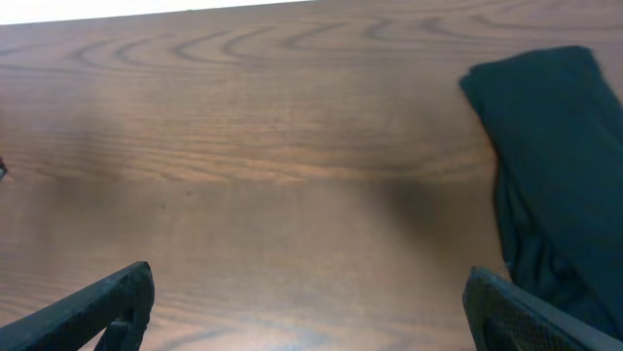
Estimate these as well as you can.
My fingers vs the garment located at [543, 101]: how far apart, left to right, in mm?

Estimate: 292 mm right.

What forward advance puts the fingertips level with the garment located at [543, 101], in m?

Still 0.324 m.

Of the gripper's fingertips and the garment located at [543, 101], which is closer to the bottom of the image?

The gripper's fingertips are nearer the bottom of the image than the garment located at [543, 101].

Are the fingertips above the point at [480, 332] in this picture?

Yes.

